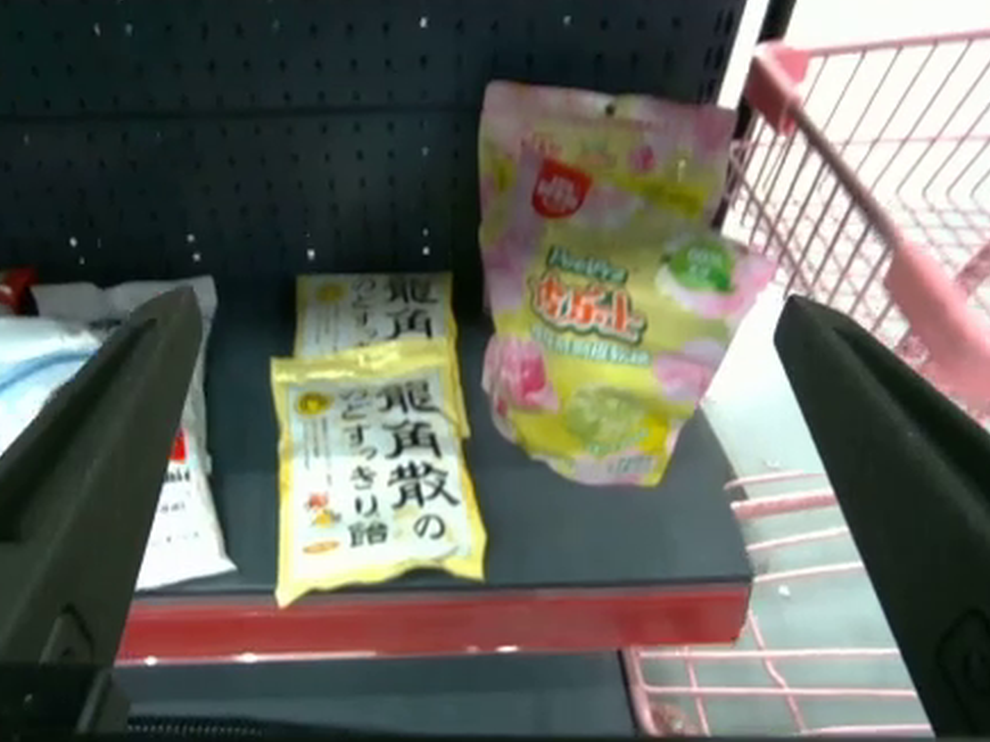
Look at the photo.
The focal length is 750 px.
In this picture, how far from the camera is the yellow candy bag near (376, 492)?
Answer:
18.2 in
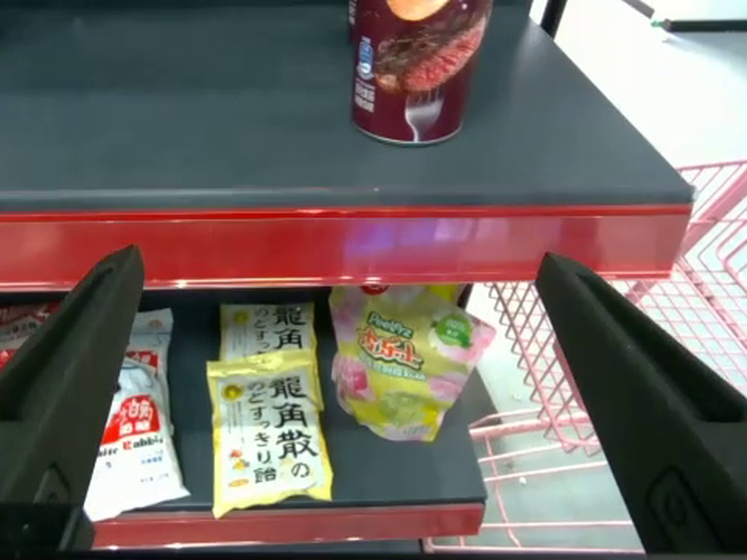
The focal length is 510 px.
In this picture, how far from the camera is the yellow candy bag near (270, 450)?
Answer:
21.4 in
